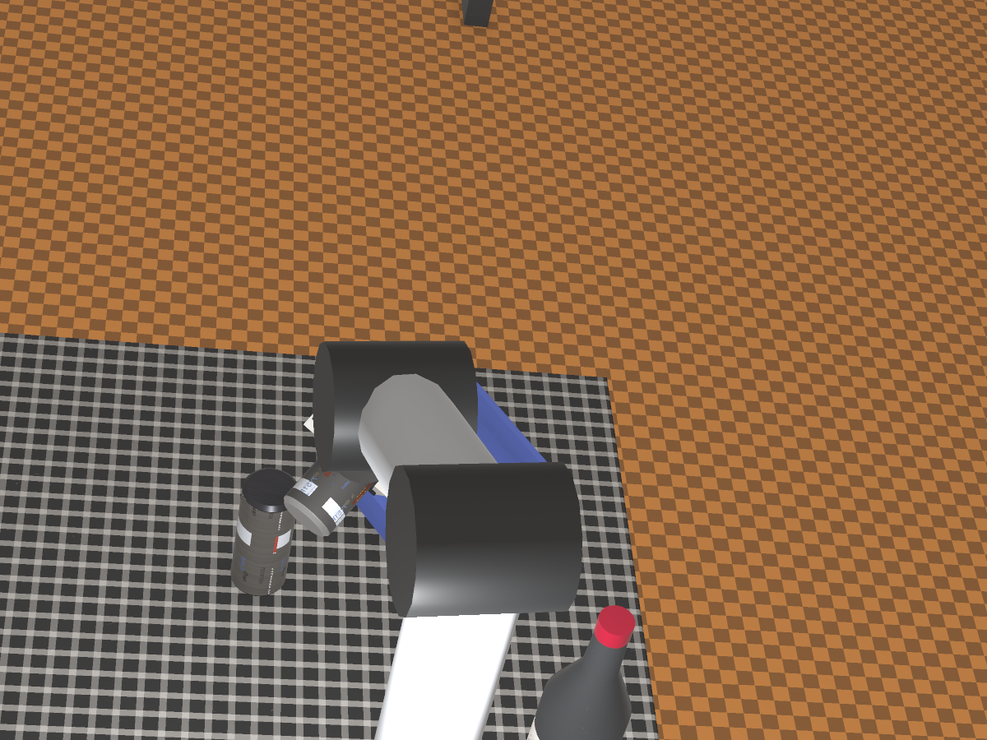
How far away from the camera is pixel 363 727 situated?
74.18 inches

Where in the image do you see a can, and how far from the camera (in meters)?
(262,533), 1.894 meters

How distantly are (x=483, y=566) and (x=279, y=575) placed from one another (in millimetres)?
644

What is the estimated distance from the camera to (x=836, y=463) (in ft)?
11.572

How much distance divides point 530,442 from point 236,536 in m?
0.346

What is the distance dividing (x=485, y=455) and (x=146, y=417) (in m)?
0.740

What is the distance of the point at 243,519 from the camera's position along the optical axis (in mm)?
1897

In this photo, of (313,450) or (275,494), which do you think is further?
(313,450)

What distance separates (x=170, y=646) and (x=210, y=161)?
1.992 m

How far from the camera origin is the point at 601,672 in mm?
1661

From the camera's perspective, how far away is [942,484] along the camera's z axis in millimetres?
3537

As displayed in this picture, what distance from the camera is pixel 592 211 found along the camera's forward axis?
3874 mm

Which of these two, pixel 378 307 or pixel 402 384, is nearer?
pixel 402 384

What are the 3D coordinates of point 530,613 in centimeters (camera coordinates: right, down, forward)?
(3.6, 23.9, 200.9)

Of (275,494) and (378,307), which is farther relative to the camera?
(378,307)

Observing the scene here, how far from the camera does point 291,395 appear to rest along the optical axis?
84.81 inches

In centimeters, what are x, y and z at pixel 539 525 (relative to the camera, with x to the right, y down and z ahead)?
(3.0, 10.3, 135.2)

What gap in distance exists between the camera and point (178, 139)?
12.493 ft
